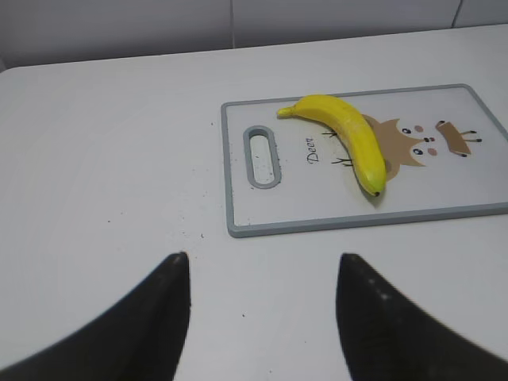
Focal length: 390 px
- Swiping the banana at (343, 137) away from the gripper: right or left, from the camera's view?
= right
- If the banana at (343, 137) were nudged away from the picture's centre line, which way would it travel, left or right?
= right
